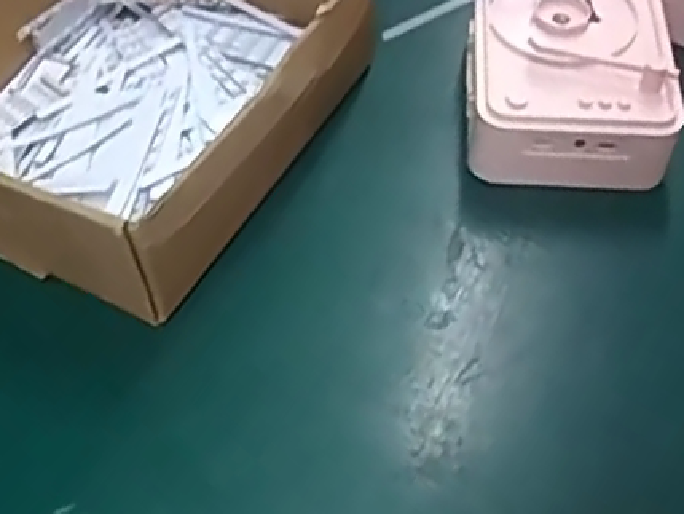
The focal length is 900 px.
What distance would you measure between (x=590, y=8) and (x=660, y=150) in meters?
0.088

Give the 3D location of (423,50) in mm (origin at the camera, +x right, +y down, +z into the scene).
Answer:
(45, -114, 499)

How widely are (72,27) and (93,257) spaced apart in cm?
19.6

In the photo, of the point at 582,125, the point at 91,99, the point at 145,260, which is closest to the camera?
the point at 145,260

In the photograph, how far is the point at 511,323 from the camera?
1.336 feet

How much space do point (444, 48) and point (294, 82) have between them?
0.110m

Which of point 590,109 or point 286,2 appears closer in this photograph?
point 590,109

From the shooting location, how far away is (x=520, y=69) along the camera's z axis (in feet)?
1.455

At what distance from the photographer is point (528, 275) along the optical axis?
0.425 m

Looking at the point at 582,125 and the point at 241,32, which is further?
the point at 241,32

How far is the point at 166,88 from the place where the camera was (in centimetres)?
47.0

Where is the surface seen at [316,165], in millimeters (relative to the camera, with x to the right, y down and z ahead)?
(-14, -49, 480)

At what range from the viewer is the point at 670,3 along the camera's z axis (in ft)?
1.611

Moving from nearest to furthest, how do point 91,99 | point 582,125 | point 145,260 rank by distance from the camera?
point 145,260, point 582,125, point 91,99

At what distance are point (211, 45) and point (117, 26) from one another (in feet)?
0.235

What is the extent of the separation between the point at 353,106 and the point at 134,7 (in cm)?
14.9

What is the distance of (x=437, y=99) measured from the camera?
48.1 centimetres

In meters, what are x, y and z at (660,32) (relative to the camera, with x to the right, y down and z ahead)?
(0.163, -0.114, 0.464)

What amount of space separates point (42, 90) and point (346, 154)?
0.549ft

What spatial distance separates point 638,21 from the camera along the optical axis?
467 millimetres

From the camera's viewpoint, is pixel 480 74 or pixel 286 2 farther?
pixel 286 2

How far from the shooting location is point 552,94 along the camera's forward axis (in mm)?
432

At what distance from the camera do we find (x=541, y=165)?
0.439m
